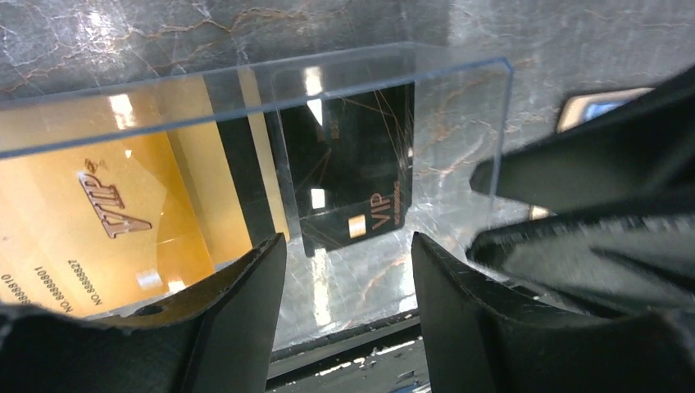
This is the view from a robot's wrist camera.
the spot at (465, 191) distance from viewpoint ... 22.6 cm.
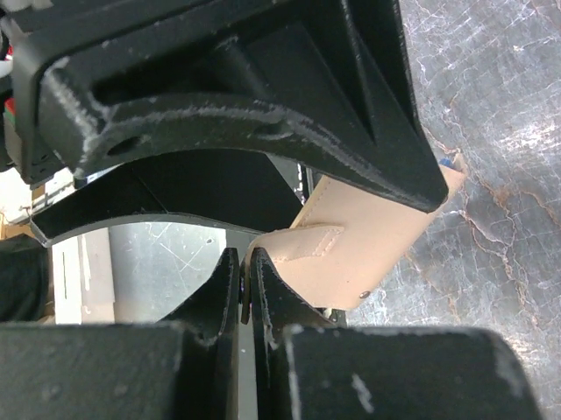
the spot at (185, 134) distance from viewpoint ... 7.5 cm.
